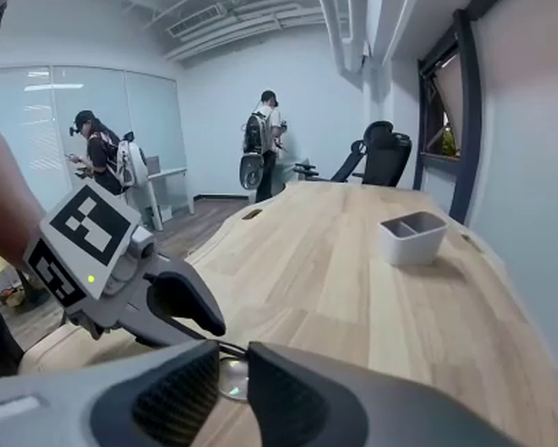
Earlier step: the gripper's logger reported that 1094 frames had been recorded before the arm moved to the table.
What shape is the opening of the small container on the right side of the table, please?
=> Rectangular with rounded corners
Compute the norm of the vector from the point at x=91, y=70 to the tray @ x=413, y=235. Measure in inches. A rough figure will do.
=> 143
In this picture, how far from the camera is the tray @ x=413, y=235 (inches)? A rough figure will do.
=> 15
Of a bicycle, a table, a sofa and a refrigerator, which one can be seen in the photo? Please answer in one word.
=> Table
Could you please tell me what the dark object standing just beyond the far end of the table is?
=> It is a black office chair.
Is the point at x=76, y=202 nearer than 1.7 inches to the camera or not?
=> no
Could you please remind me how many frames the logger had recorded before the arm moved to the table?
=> The logger had recorded 1094 frames.
